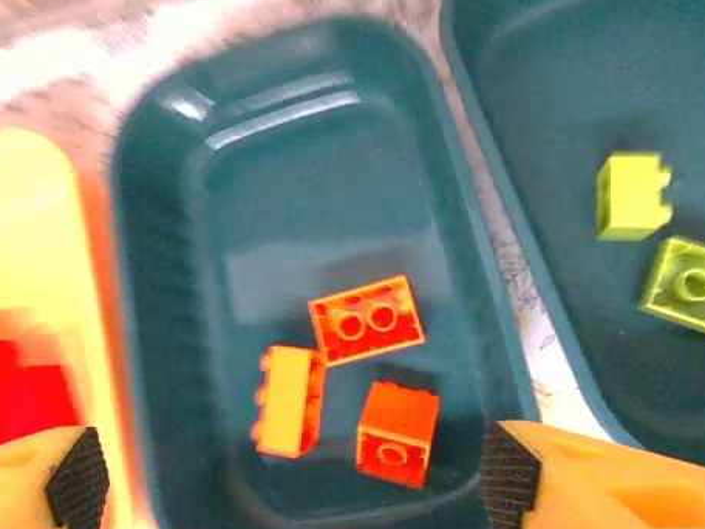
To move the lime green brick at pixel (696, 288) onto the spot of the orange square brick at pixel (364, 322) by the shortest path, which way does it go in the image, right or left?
left
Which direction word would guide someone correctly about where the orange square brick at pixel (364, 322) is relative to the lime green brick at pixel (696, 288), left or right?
left
